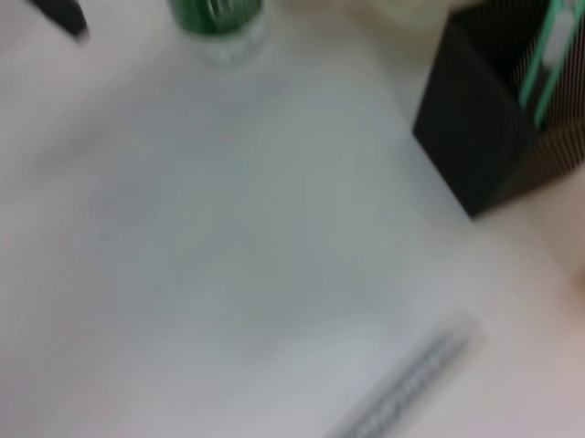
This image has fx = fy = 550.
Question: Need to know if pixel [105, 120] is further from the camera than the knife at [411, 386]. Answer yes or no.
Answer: Yes.

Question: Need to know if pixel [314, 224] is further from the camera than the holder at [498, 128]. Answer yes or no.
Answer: Yes.

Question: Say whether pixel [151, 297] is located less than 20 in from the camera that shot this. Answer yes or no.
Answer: Yes.

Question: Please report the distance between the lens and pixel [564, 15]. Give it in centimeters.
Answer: 25.7 cm.

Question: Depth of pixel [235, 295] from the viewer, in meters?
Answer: 0.320 m.

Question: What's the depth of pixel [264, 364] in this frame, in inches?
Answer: 12.0 in.

